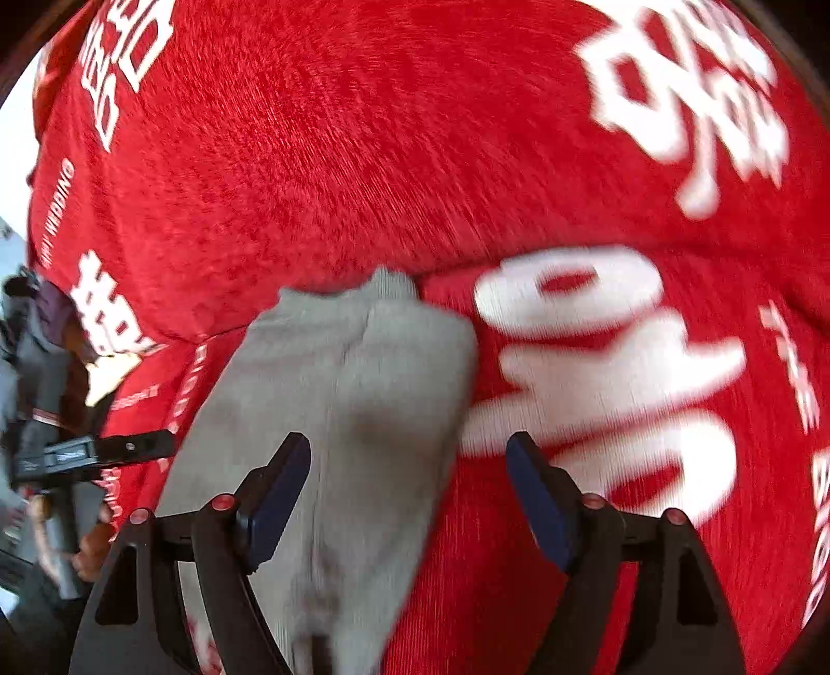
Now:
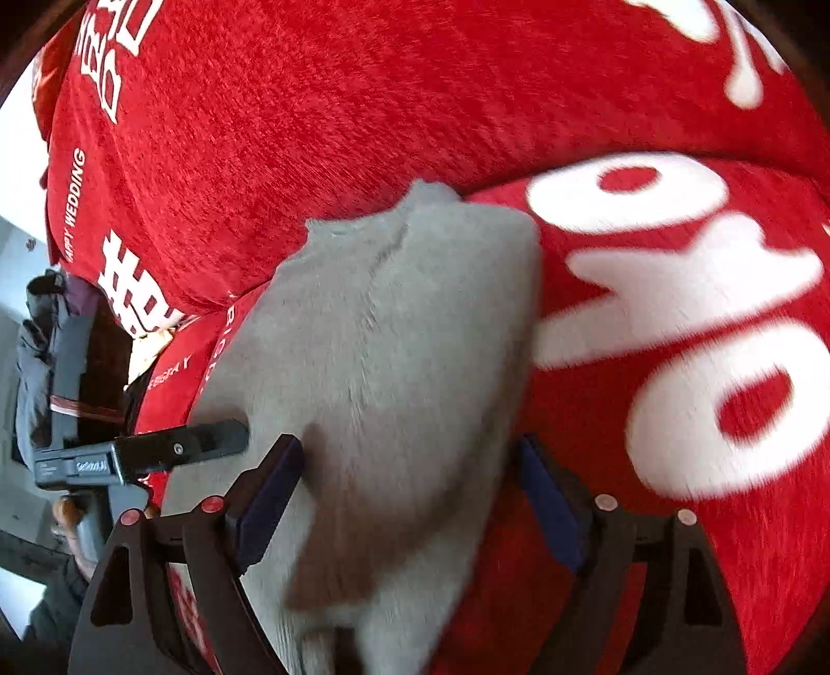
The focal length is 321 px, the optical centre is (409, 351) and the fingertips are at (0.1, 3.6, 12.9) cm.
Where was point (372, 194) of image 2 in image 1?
[339, 275]
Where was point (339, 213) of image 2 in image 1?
[309, 284]
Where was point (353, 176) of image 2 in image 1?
[325, 260]
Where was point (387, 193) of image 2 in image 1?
[353, 276]
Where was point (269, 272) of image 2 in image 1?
[241, 322]
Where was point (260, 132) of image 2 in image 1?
[246, 208]
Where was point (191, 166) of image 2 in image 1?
[178, 222]
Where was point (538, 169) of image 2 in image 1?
[489, 265]
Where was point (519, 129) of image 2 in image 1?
[475, 238]
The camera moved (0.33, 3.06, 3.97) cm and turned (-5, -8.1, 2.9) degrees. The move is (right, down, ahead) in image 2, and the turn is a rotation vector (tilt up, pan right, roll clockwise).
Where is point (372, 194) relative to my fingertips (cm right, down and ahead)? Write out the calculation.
Match in image 1: (339, 275)
Lens distortion: too large to triangulate
Depth by eye: about 20.0 cm
Right of the camera: about -2.6 cm
Down from the camera: about -10.7 cm
Offset = (right, down, depth) - fingertips = (-2.6, -10.7, 20.0) - (0.1, 3.6, 12.9) = (-2.7, -14.3, 7.1) cm
Is that point where the fingertips would close? no
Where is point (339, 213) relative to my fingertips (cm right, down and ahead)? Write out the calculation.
Match in image 1: (309, 284)
Lens distortion: too large to triangulate
Depth by eye: about 22.1 cm
Right of the camera: about -5.3 cm
Down from the camera: about -10.3 cm
Offset = (right, down, depth) - fingertips = (-5.3, -10.3, 22.1) - (0.1, 3.6, 12.9) = (-5.4, -13.9, 9.2) cm
Is that point where the fingertips would close? no
